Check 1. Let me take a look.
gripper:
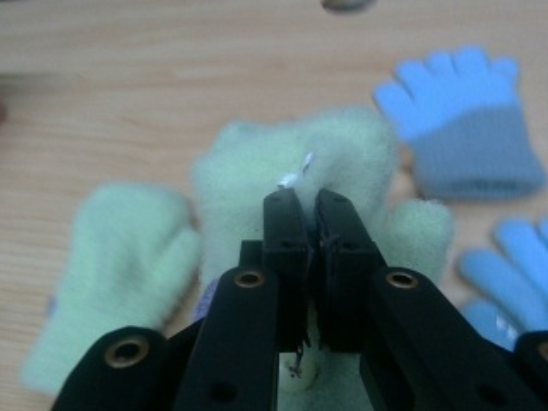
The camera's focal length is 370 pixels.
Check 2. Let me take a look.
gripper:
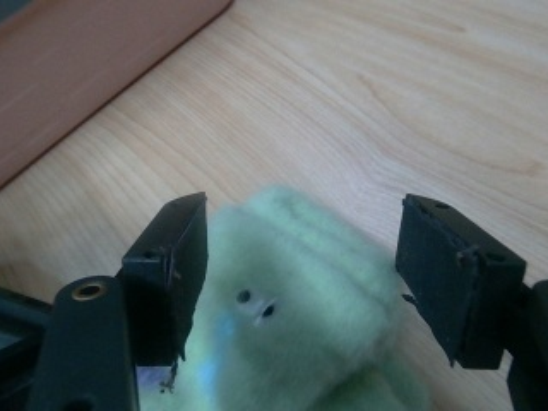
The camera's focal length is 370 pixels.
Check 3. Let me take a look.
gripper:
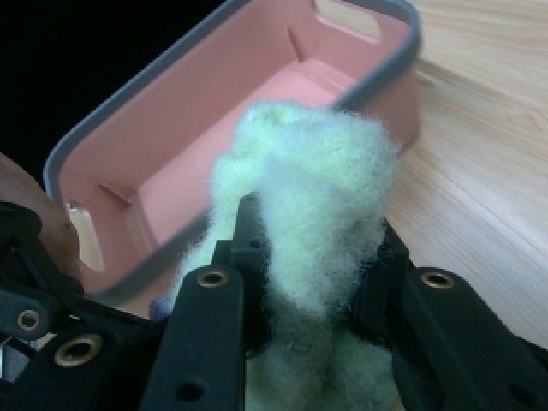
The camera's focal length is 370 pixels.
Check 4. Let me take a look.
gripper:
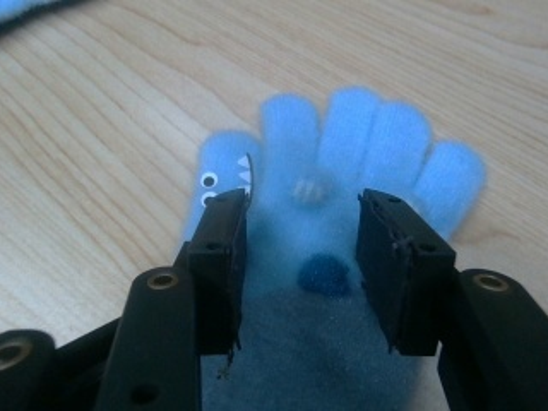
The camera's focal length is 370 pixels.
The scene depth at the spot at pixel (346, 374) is 8.2 cm.
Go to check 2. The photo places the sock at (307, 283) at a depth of 13.4 cm.
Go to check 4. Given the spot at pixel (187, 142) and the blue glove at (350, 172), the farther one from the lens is the spot at pixel (187, 142).
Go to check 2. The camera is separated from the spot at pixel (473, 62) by 19.3 cm.
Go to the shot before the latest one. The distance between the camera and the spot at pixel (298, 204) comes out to 7.2 cm.
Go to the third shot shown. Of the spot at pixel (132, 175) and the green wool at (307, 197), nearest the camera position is the green wool at (307, 197).
